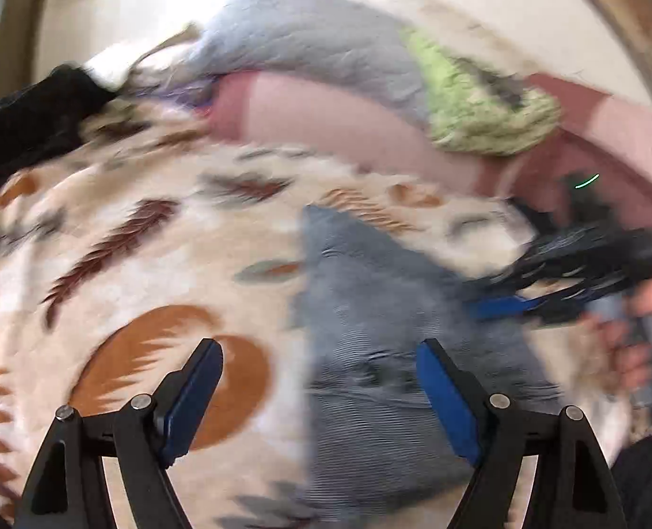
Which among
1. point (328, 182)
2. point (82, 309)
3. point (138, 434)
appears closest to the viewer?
point (138, 434)

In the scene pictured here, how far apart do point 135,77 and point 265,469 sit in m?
0.771

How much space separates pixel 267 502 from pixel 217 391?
75mm

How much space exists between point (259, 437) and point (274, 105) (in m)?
0.629

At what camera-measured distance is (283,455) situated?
0.453ft

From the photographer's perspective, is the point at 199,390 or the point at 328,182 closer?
the point at 199,390

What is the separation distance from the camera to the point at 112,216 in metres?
0.254

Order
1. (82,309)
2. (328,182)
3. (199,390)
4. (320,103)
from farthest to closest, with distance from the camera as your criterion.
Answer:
(320,103) → (328,182) → (82,309) → (199,390)

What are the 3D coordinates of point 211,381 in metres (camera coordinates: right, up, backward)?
(-0.041, -0.043, -0.094)

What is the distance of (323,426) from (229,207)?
270 millimetres

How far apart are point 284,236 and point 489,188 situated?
0.700 metres

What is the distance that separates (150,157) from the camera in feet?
1.211

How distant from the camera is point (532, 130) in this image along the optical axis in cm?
60.2

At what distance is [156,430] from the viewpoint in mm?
59

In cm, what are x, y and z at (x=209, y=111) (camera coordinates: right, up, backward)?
(-27.0, 36.0, -57.4)

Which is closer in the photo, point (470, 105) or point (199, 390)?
point (199, 390)

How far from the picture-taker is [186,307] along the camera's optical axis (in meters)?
0.203

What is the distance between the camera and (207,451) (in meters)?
0.126

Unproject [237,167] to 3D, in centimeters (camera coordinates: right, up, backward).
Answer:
(-14.4, 15.9, -44.1)

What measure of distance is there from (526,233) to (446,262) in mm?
397

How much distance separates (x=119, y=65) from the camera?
1.420ft

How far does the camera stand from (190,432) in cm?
7.0

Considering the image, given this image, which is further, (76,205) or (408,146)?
(408,146)
